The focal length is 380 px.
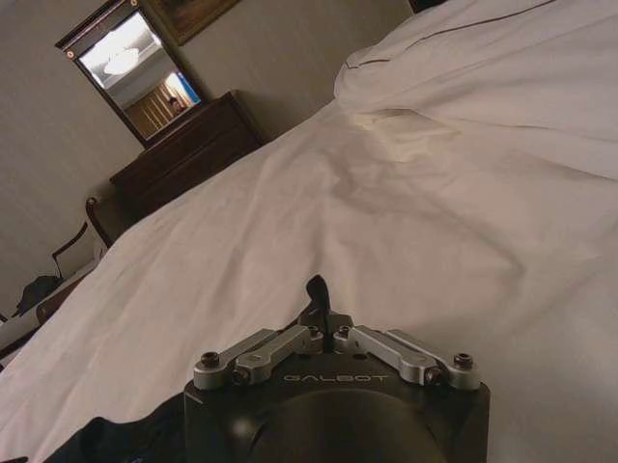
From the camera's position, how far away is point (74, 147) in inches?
123.94

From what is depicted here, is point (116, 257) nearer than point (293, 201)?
No

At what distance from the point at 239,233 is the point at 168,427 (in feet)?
1.059

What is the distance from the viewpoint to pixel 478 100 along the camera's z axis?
0.381 metres

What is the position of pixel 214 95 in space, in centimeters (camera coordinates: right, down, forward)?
(-73.5, -114.7, 308.7)

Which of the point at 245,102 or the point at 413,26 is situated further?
the point at 245,102

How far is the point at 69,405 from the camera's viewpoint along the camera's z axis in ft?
1.557

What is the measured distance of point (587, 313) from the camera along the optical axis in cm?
18.8

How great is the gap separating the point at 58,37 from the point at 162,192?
140.5cm

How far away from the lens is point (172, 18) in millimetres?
2844

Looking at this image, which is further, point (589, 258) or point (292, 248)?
point (292, 248)

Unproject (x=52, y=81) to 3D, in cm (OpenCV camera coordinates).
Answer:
(-197.8, -120.6, 294.0)

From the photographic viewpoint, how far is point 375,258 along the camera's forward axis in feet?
1.176

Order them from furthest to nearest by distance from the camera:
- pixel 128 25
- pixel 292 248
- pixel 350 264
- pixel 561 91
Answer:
pixel 128 25, pixel 292 248, pixel 350 264, pixel 561 91

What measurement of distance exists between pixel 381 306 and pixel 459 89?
0.257m

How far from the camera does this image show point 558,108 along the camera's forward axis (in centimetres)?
27.2

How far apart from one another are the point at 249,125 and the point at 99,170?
4.823 feet

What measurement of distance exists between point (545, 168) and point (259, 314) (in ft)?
0.957

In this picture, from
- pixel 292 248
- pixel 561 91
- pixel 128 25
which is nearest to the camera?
pixel 561 91

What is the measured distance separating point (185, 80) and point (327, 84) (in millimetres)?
1141

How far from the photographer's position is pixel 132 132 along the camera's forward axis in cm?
310.4

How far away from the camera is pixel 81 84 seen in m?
2.965

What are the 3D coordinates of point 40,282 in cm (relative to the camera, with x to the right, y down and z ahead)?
(-239.1, 43.0, 338.9)
